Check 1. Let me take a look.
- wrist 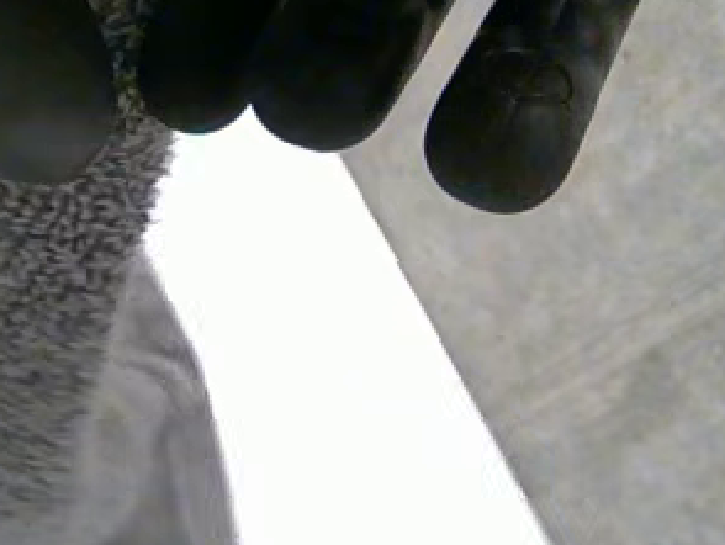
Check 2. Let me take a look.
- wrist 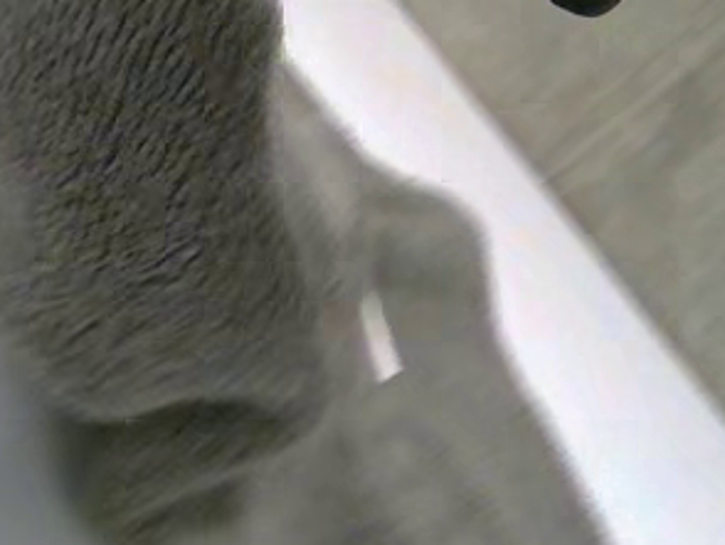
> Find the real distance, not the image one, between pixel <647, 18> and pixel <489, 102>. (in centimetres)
12.0
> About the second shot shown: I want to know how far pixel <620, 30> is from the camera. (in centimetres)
67.7
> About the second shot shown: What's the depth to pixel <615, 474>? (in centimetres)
51.6
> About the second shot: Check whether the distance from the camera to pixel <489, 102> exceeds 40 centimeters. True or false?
True
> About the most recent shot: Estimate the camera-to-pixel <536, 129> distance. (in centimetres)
71.3
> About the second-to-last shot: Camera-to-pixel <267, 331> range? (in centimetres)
56.0
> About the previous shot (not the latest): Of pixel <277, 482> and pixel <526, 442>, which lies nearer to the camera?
pixel <277, 482>
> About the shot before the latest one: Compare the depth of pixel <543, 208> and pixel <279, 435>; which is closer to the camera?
pixel <279, 435>
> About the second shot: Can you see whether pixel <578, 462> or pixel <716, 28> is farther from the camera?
pixel <716, 28>
